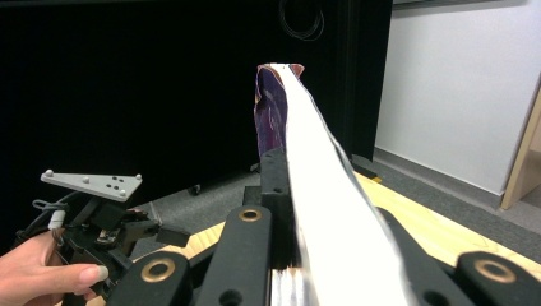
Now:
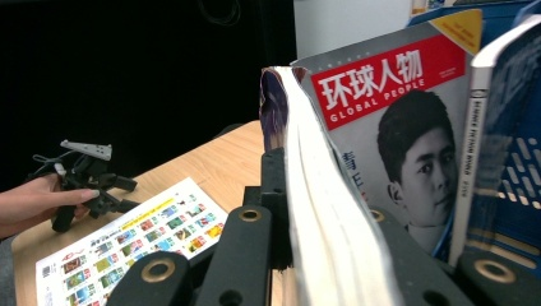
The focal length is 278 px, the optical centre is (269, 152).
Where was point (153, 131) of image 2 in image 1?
[211, 146]
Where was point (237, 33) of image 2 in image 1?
[316, 50]
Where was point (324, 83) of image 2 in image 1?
out of view
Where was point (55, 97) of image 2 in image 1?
[120, 101]
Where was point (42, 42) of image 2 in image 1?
[117, 44]
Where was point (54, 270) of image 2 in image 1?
out of view
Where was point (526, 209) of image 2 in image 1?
out of view
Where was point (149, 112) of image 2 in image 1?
[210, 126]
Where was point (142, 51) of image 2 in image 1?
[213, 61]
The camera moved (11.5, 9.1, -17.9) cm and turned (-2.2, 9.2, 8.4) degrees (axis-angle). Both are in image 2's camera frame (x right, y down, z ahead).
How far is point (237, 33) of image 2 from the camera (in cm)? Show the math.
Match in image 1: (316, 50)
Lens distortion: small
Without the rotation = (316, 50) rotated by (2.2, -9.2, -8.4) degrees = (255, 36)
Shift in x = 255 − 237 = 18 px
Pixels from centre = 255 − 269 = -14 px
Depth = (focal length × move right − pixels from centre × move ahead) / shift = (278 × 11.5 − (-14) × (-17.9)) / 18 = (3197 − 250.6) / 18 = 2946.4 / 18 = 163.7 cm
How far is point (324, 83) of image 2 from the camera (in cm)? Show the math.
Match in image 1: out of view, so can't triangulate
Estimated depth ≈ 23.3 cm
